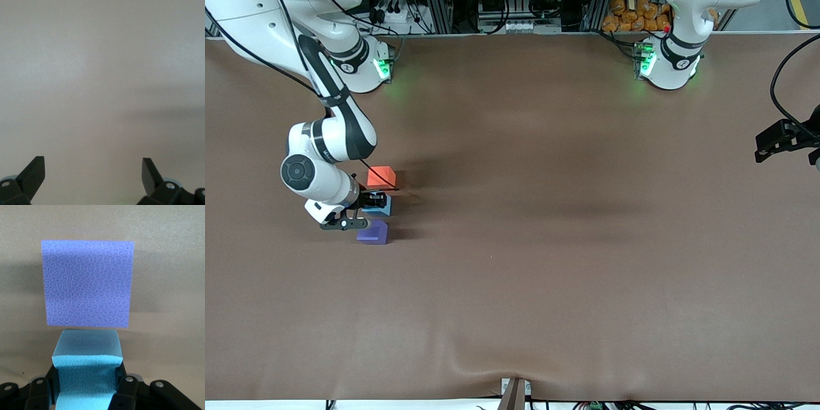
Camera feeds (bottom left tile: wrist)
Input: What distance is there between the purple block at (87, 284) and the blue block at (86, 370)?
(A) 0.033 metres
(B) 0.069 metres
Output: B
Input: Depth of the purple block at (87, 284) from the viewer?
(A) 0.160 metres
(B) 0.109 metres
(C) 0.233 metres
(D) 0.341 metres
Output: B
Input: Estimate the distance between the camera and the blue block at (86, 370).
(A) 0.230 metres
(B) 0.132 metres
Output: B
